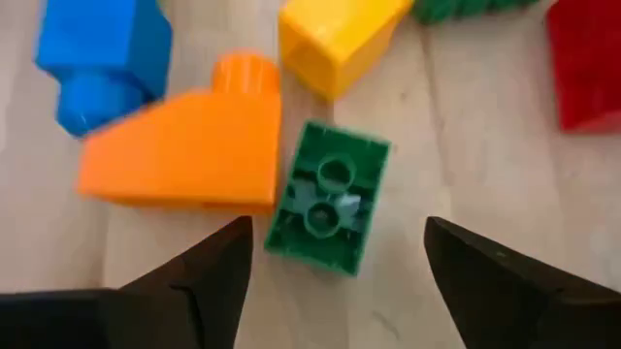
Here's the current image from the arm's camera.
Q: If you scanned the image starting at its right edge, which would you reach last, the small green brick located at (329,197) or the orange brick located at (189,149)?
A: The orange brick
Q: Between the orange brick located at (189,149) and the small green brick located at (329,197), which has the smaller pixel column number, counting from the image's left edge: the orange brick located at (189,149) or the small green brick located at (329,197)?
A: The orange brick
